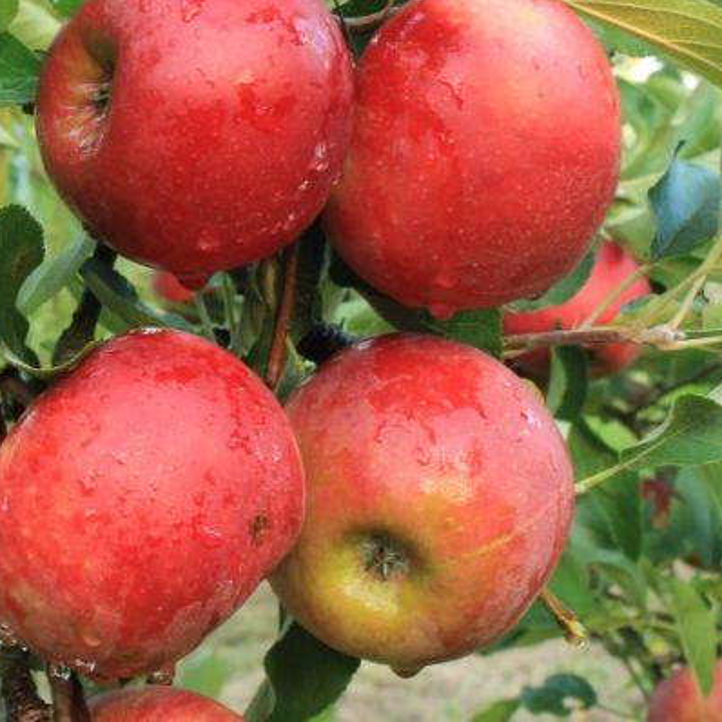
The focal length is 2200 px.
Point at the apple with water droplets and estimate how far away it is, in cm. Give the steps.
Position in the image: (135, 505)
Opposite edges: (8, 639), (254, 378)
Size in pixels = sqrt((254 - 8)^2 + (639 - 378)^2) = 359 px
Physical size ≈ 8.0 cm
Distance from the camera = focal length * physical size / size in pixels = 2200 * 8.0 / 359 = 49.0 cm
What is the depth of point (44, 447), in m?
0.491
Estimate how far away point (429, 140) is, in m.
0.514
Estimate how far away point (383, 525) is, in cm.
52.8
